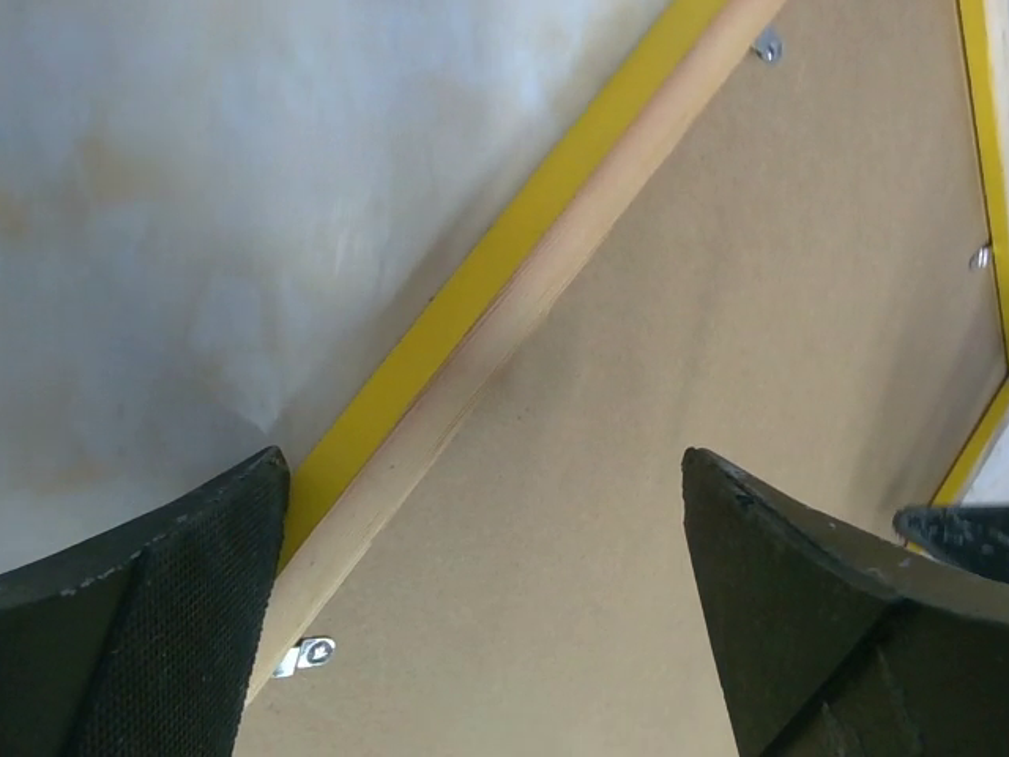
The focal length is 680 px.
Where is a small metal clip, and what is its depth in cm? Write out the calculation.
Pixel: (314, 653)
Edge pixels: (279, 663), (334, 644)
Size in the image = √((334 − 279)² + (663 − 644)²) = 58 px
True size ≈ 1.4 cm
Distance from the camera = focal length × true size / size in the image = 680 × 1.4 / 58 = 16.4 cm
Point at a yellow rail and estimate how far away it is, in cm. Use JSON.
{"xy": [516, 300], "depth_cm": 16.8}
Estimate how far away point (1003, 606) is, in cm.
6.5
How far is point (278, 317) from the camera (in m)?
0.142
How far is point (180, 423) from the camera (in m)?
0.137
